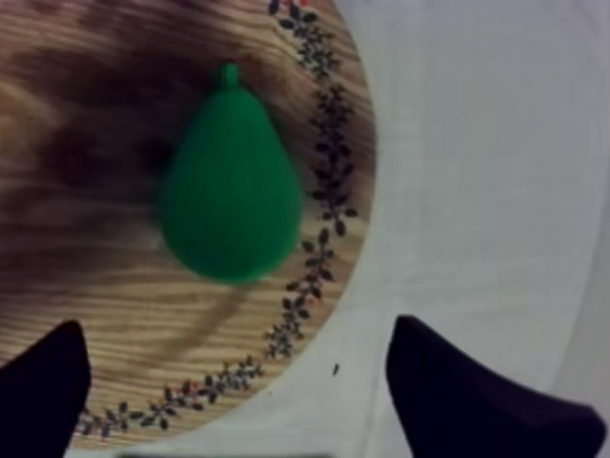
How wide must the gripper open to fit around the pear at (228, 195) (centimetres)? Number only. -> 5.6
Camera distance of the board at (5, 158) (centimetres)? Number only. -> 19.6
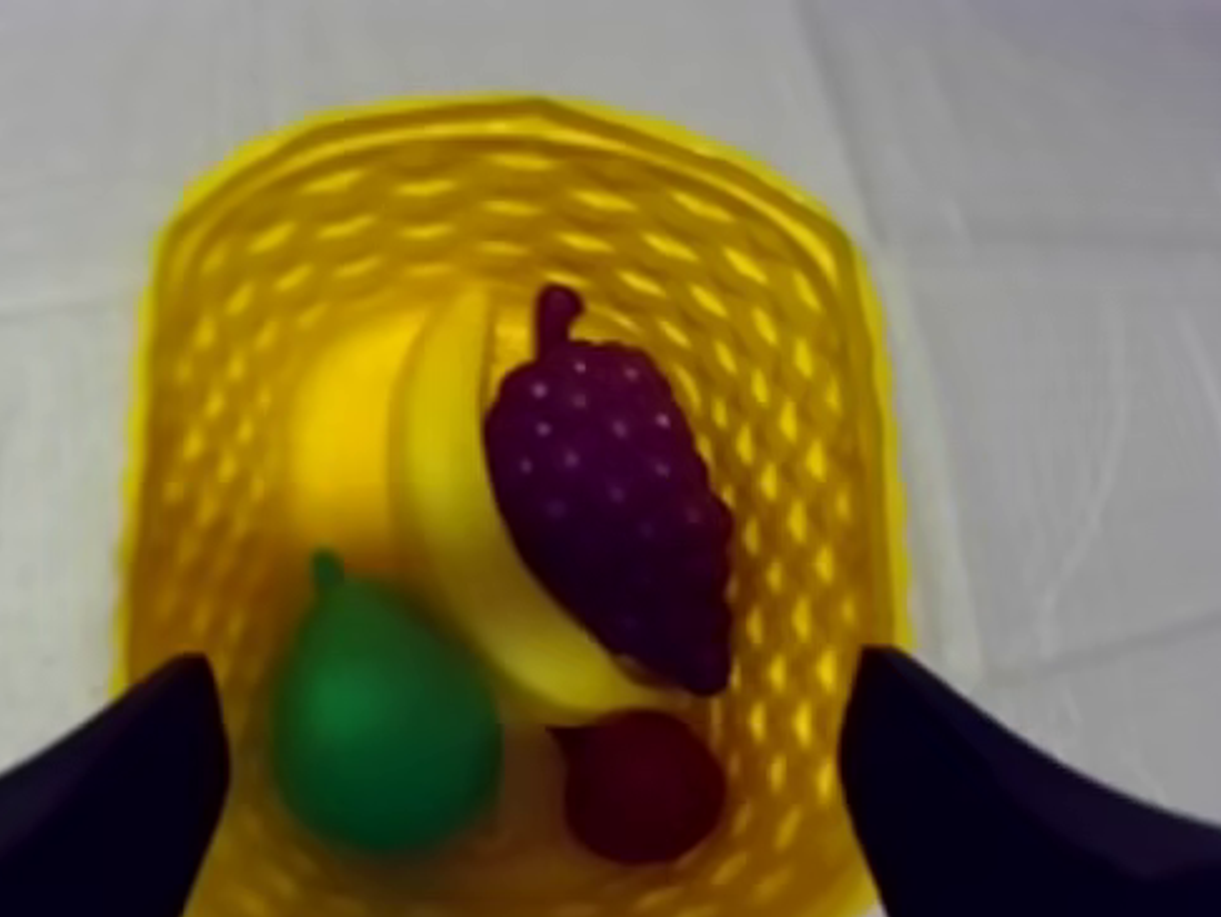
How wide must the gripper open to fit around the small red fruit at (644, 787) (centimetres)? Number only. -> 4.6
Camera distance of the small red fruit at (644, 787) (centimetres)? Number only. -> 25.8
